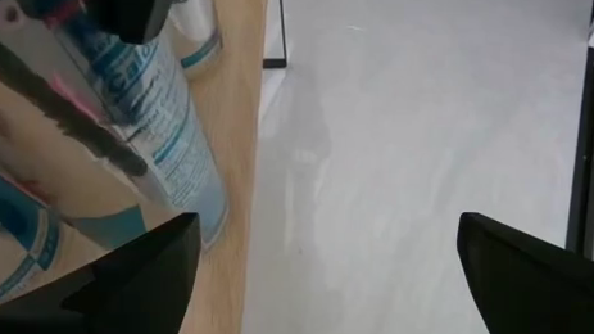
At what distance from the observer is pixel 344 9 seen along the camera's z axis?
0.437 meters

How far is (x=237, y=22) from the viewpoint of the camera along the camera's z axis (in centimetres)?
22.7

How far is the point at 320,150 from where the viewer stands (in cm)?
35.9

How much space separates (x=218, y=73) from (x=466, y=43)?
0.299 metres

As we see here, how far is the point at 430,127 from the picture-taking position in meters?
0.367

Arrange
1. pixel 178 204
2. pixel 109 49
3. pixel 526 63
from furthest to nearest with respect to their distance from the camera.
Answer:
1. pixel 526 63
2. pixel 178 204
3. pixel 109 49

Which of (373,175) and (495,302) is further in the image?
(373,175)

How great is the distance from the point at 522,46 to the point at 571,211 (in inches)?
6.77

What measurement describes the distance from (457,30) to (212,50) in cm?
30.8

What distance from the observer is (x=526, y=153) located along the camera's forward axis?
1.162 ft

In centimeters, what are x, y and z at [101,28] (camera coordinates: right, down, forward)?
(-3.2, -2.3, 6.7)

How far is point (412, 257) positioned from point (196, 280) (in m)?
0.198

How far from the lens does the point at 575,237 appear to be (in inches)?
12.60

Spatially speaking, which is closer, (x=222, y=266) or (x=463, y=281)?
(x=222, y=266)

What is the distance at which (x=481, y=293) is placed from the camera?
9.5 cm

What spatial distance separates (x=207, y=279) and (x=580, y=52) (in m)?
0.423

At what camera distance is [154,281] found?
79mm

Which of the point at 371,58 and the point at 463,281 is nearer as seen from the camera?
the point at 463,281

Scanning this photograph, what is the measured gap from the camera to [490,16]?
0.428m

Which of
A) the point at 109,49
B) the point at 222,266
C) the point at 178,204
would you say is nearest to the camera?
the point at 109,49

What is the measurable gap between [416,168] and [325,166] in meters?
0.076

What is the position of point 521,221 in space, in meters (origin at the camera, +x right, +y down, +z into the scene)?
(0.175, 0.042, 0.327)

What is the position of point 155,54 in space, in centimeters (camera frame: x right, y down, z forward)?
(-3.1, -2.4, 8.9)
